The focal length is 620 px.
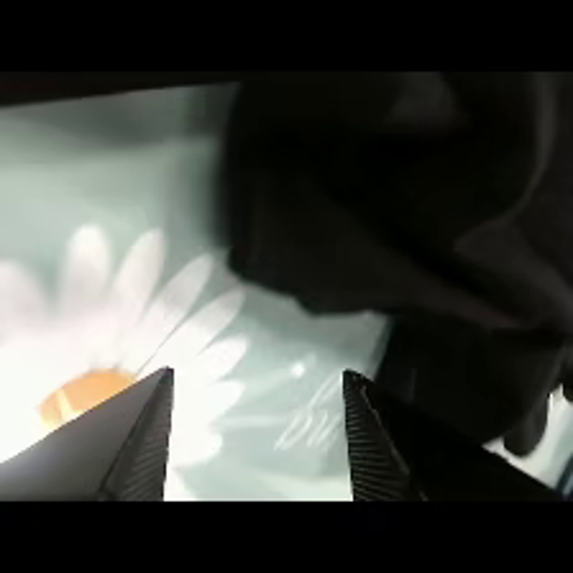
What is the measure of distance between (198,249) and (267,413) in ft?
0.281

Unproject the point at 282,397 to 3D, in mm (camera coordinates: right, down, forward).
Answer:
(6, 41, 247)

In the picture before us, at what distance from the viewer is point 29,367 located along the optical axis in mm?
163

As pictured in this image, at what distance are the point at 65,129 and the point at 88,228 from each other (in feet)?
0.086

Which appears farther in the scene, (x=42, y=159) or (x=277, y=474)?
(x=277, y=474)

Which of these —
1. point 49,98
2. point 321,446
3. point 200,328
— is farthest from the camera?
point 321,446

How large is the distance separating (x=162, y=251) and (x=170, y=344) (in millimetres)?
32

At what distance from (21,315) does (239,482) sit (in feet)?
0.417

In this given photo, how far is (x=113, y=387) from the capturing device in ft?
0.605

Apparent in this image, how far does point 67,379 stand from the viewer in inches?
6.81

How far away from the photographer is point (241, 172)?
18.6cm

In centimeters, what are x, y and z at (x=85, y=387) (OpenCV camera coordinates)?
(-5.2, 2.6, 17.7)

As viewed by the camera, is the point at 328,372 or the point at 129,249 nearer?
the point at 129,249

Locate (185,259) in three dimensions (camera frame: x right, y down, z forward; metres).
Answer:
(-0.025, -0.011, 0.186)

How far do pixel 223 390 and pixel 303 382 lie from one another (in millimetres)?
44

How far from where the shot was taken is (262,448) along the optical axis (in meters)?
0.251

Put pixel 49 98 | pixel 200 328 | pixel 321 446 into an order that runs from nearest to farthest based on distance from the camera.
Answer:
pixel 49 98, pixel 200 328, pixel 321 446

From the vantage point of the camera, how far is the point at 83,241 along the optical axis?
0.525ft

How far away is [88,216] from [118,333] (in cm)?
3.8

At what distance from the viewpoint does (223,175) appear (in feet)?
0.598

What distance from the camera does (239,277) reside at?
0.668 ft

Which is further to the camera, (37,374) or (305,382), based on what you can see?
(305,382)

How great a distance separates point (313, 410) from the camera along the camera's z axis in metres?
0.266
